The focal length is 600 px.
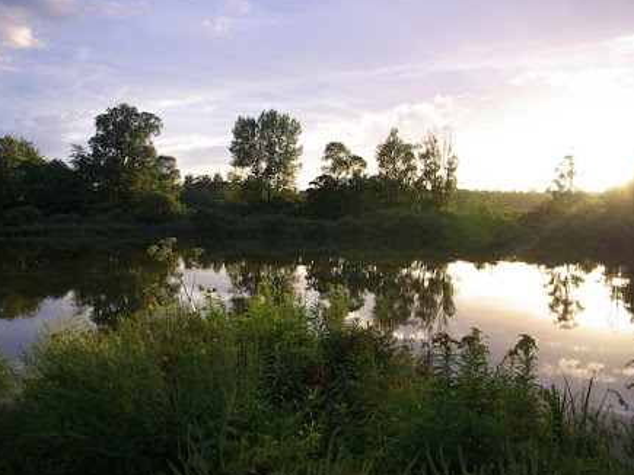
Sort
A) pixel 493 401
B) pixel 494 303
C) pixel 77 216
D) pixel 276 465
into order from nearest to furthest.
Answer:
pixel 276 465, pixel 493 401, pixel 494 303, pixel 77 216

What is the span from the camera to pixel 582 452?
181 inches

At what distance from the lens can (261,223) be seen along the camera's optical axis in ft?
164

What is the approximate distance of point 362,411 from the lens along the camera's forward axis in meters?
5.36

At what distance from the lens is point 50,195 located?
4990cm

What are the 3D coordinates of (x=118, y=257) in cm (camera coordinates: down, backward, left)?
(98, -2936, 972)

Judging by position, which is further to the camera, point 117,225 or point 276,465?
point 117,225

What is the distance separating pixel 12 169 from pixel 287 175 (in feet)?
75.0

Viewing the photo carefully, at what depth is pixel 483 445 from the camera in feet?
13.2

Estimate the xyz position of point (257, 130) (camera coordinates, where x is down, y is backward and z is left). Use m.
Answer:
(-9.93, -56.25, 5.56)

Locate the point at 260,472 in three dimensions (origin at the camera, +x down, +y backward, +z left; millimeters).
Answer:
(1507, -3766, 364)

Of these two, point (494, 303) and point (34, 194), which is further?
point (34, 194)

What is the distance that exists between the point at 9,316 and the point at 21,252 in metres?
20.3

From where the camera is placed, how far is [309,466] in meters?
3.33

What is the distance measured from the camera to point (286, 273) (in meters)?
22.7

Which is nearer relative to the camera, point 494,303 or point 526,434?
point 526,434

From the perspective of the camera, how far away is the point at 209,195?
71.3 meters

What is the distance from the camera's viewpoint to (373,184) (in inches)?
2163

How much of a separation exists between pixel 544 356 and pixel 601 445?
203 inches

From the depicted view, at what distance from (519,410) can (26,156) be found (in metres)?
48.4

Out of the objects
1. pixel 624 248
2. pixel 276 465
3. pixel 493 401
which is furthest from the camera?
pixel 624 248

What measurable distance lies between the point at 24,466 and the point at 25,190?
49144 mm

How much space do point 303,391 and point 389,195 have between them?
50.0 meters
